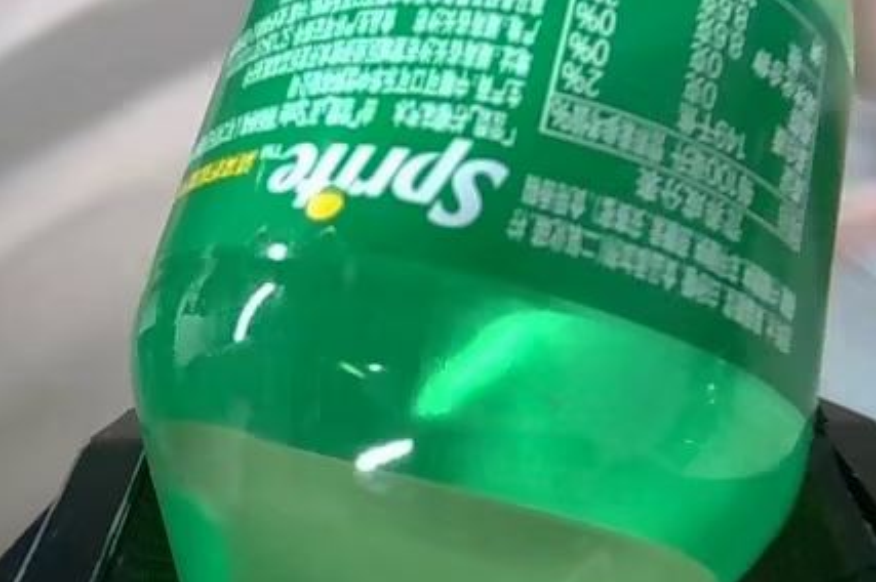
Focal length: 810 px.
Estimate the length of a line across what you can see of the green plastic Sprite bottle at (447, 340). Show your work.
Real size: about 5.4 cm
Endpoints: (134, 340), (821, 340)
Size in the image = 821 - 134 = 687 px
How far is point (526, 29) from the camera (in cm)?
5.7
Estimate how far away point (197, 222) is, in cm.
6.1
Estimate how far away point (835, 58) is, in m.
0.068
